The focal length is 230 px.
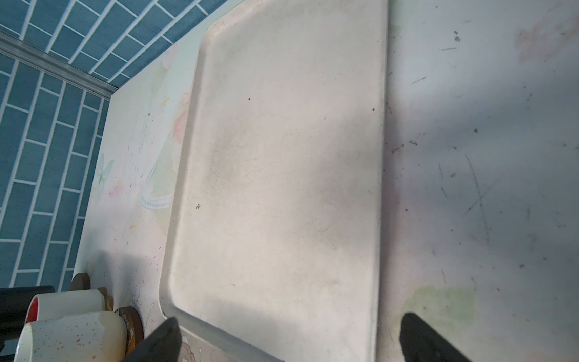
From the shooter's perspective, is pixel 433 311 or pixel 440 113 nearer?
pixel 433 311

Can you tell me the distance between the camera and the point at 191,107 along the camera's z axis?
34.3 centimetres

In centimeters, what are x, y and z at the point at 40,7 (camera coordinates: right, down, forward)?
(-47.5, -30.8, 45.6)

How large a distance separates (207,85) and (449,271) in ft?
1.159

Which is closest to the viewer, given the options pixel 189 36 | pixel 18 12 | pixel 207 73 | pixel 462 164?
pixel 462 164

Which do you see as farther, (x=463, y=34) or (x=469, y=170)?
(x=463, y=34)

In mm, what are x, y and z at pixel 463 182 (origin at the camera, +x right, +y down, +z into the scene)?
(109, 1, 144)

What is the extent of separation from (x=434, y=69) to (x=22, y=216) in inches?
32.05

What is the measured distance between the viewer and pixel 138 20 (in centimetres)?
46.8

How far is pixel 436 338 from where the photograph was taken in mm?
76

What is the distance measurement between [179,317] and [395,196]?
0.271 metres

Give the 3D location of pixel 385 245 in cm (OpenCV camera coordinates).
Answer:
(6.8, 4.3, 16.0)

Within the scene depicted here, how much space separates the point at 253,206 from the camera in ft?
0.775

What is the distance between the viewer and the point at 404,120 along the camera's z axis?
0.173 metres

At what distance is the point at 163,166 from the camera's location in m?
0.379

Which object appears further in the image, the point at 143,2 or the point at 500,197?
the point at 143,2

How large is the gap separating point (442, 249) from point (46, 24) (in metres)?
0.772

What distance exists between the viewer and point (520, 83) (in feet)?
0.462

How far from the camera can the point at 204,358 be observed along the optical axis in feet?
0.758

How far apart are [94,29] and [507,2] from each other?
67.2 cm

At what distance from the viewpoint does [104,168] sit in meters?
0.546

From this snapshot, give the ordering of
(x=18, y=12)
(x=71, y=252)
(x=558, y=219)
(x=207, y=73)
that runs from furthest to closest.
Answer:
(x=71, y=252) → (x=18, y=12) → (x=207, y=73) → (x=558, y=219)

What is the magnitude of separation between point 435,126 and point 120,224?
1.681 ft
